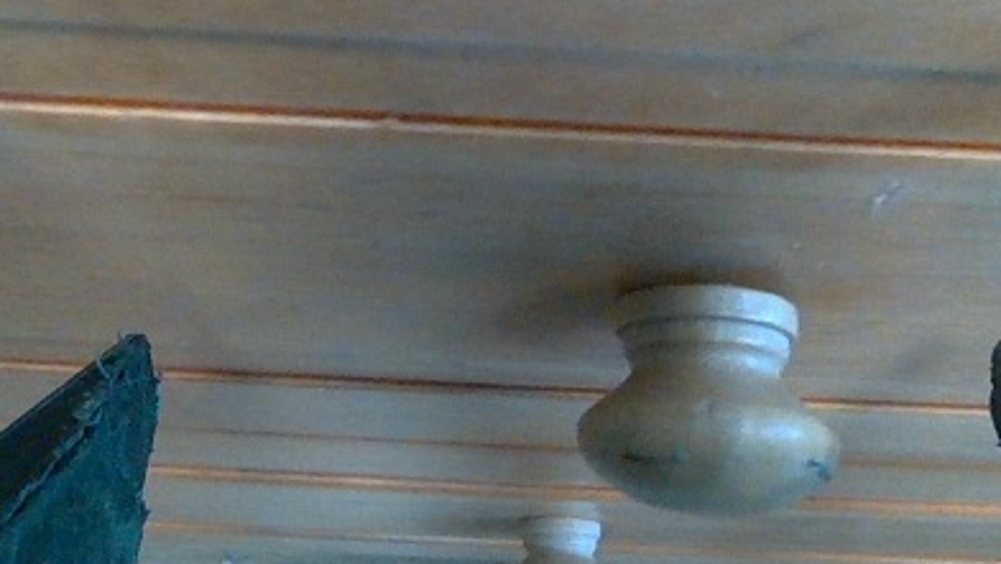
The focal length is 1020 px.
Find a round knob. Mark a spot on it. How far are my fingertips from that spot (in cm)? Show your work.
Where the fingertips would meet: pixel (554, 363), depth: about 10.0 cm
Round knob: pixel (703, 399), depth: about 9.1 cm
Ahead = object depth - fingertip depth = 9.1 - 10.0 = -0.9 cm
Right of the fingertips: about 1.3 cm
Down from the fingertips: about 0.1 cm
Straight-line distance = sqrt(ahead^2 + right^2 + down^2) = sqrt((-0.9)^2 + 1.3^2 + 0.1^2) = 1.6 cm
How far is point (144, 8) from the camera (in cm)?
6.7
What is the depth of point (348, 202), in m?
0.089
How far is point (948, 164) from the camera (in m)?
0.080
